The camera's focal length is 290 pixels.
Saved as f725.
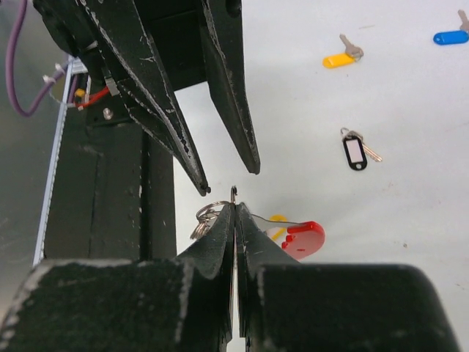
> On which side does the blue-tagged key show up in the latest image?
right
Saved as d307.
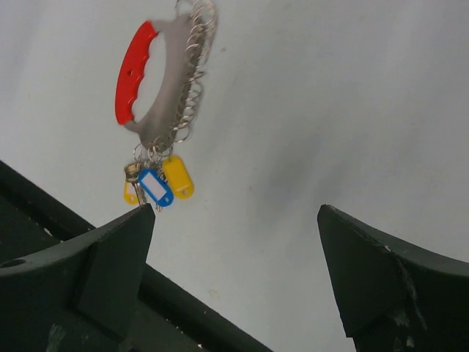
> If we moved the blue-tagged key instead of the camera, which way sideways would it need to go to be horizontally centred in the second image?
right
